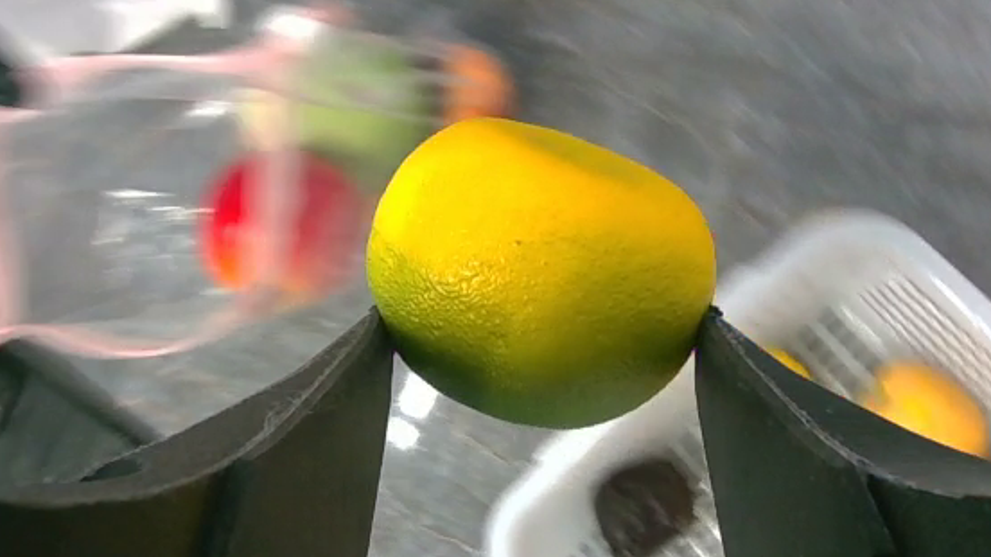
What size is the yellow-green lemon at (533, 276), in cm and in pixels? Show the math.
True size ≈ 6.6 cm
Endpoints: (377, 211), (694, 343)
Size in pixels = √((694 - 377)² + (343 - 211)²) = 343 px
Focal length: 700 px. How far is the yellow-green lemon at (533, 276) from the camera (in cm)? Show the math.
Distance = focal length · true size / size in pixels = 700 · 6.6 / 343 = 13.5 cm
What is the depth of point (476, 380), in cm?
13.2
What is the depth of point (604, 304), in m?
0.12
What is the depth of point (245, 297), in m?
0.27
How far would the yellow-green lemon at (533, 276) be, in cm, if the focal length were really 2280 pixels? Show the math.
Distance = focal length · true size / size in pixels = 2280 · 6.6 / 343 = 43.9 cm
